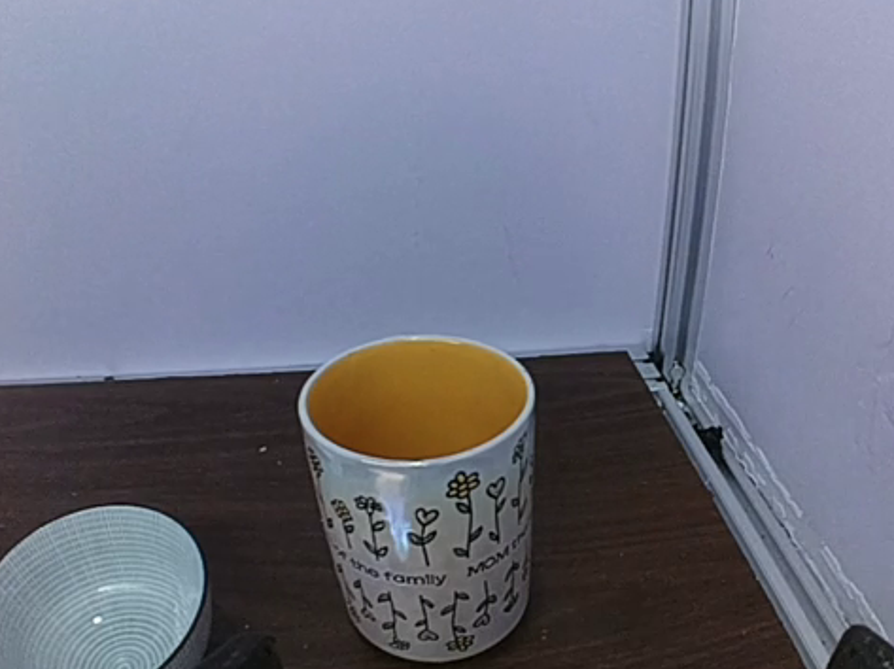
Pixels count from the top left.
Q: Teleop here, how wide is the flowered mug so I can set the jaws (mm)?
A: around 78 mm
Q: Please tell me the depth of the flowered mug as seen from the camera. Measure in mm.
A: around 274 mm
